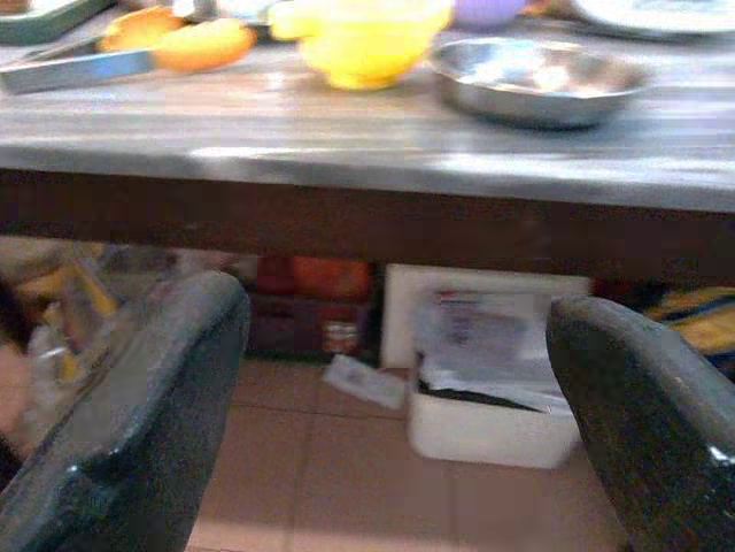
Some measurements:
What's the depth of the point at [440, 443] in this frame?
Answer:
That's 85.0 centimeters.
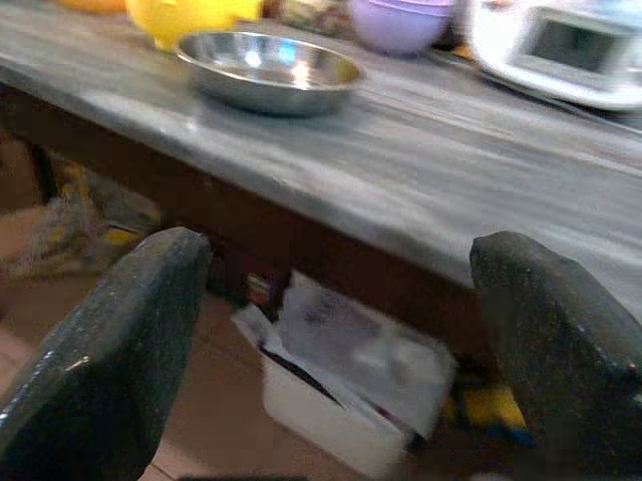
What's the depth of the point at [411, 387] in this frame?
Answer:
That's 66.0 centimeters.
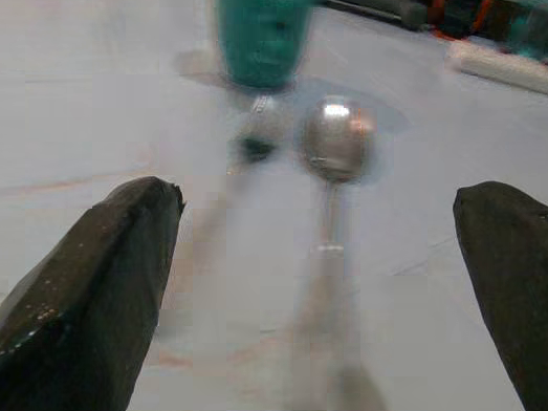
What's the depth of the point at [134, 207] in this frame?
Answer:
That's 7.9 centimeters.
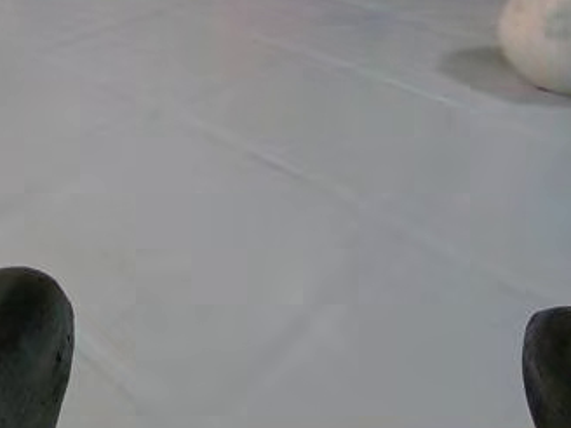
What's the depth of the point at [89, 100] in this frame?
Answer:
That's 30.5 centimeters.
